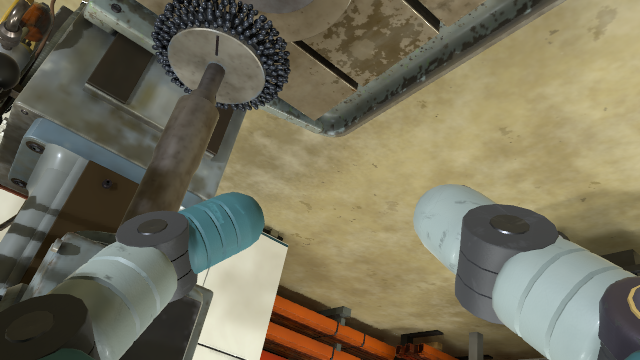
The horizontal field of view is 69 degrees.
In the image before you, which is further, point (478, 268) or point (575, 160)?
point (575, 160)

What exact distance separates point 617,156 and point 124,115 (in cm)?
210.9

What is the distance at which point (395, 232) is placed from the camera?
3.085m

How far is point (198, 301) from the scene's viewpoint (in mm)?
321

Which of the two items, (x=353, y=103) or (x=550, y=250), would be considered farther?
(x=353, y=103)

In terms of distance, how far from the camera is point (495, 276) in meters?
0.155

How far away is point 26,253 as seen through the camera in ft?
2.157

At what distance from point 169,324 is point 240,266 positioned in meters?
2.854

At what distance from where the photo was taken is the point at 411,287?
3.802 meters

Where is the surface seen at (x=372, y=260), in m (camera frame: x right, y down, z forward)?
(0.395, 0.606, 3.515)

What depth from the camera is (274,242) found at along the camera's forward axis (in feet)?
10.879

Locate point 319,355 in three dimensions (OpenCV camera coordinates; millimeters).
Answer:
(-5, 1586, 4222)

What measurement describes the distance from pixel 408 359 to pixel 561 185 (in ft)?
9.613

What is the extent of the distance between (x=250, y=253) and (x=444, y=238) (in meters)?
3.071

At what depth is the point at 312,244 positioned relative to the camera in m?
3.484

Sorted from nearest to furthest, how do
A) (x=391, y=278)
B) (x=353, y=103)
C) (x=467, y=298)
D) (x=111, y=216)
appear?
1. (x=467, y=298)
2. (x=111, y=216)
3. (x=353, y=103)
4. (x=391, y=278)

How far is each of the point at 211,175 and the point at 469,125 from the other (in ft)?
4.985

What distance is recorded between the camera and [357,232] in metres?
3.188

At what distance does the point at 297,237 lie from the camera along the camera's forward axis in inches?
135.20

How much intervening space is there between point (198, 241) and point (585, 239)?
118.70 inches

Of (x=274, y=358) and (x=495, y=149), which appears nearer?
(x=495, y=149)

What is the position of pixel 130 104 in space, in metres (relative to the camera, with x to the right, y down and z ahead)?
(-0.338, -0.134, 0.832)

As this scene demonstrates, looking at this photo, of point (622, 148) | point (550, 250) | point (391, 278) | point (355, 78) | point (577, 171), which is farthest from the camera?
point (391, 278)
